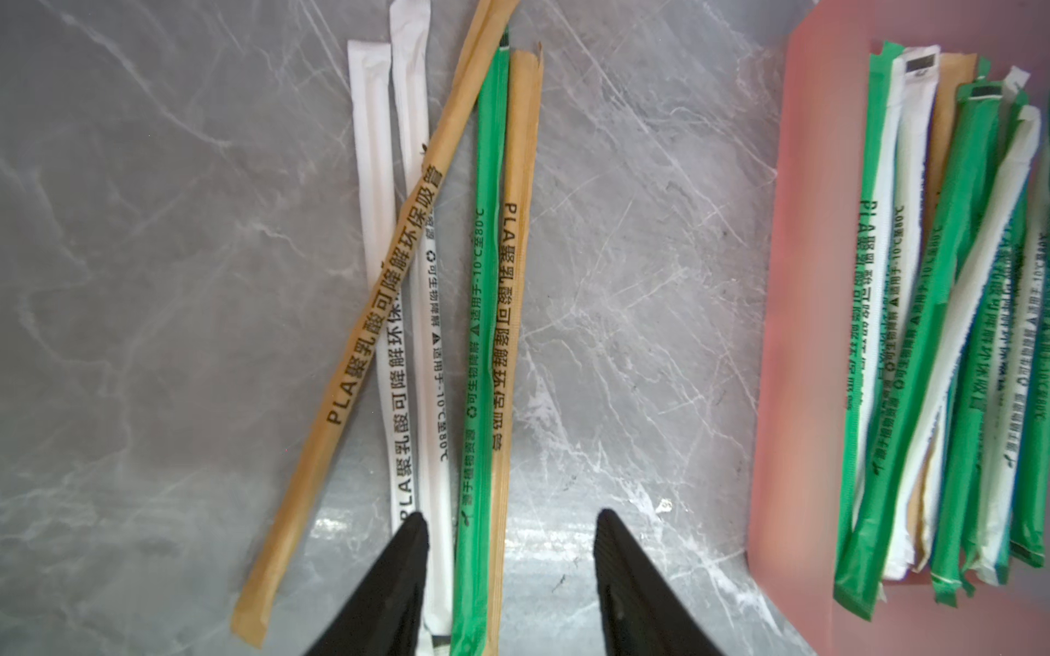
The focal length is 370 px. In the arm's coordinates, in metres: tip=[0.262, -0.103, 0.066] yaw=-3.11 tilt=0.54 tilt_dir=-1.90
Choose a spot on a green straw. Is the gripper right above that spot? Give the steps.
Green straw: at (476, 479)
Where the gripper would land: (491, 469)
Error right in the picture ~ -0.006 m
Error up in the picture ~ -0.003 m
Picture right, in the arm's axes = (cos(yaw), sin(yaw)) = (cos(-3.11), sin(-3.11)) = (-1.000, -0.032)
Picture up, in the arm's axes = (-sin(yaw), cos(yaw)) = (0.032, -1.000)
Move = error right * picture right + error up * picture up = -0.006 * (-1.000, -0.032) + (-0.003) * (0.032, -1.000) = (0.006, 0.003) m
Target = tip + move = (0.262, -0.103) + (0.006, 0.003) = (0.268, -0.100) m
Distance to move = sqrt(0.006**2 + 0.003**2) = 0.007 m
Lined up (within 0.02 m)? 0.007 < 0.02, so yes
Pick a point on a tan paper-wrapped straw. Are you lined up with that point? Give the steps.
Tan paper-wrapped straw: at (249, 622)
Where the gripper would land: (491, 469)
Error right in the picture ~ -0.082 m
Error up in the picture ~ -0.042 m
Picture right, in the arm's axes = (cos(yaw), sin(yaw)) = (cos(-3.11), sin(-3.11)) = (-1.000, -0.032)
Picture up, in the arm's axes = (-sin(yaw), cos(yaw)) = (0.032, -1.000)
Move = error right * picture right + error up * picture up = -0.082 * (-1.000, -0.032) + (-0.042) * (0.032, -1.000) = (0.081, 0.045) m
Target = tip + move = (0.262, -0.103) + (0.081, 0.045) = (0.343, -0.058) m
Distance to move = sqrt(0.081**2 + 0.045**2) = 0.093 m
Lined up (within 0.02 m)? 0.093 >= 0.02, so no
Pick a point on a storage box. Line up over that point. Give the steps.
Storage box: at (818, 138)
Where the gripper would land: (491, 469)
Error right in the picture ~ 0.134 m
Error up in the picture ~ 0.123 m
Picture right, in the arm's axes = (cos(yaw), sin(yaw)) = (cos(-3.11), sin(-3.11)) = (-1.000, -0.032)
Picture up, in the arm's axes = (-sin(yaw), cos(yaw)) = (0.032, -1.000)
Move = error right * picture right + error up * picture up = 0.134 * (-1.000, -0.032) + 0.123 * (0.032, -1.000) = (-0.130, -0.127) m
Target = tip + move = (0.262, -0.103) + (-0.130, -0.127) = (0.132, -0.230) m
Distance to move = sqrt((-0.130)**2 + (-0.127)**2) = 0.182 m
Lined up before moving (within 0.02 m)? 0.182 >= 0.02, so no
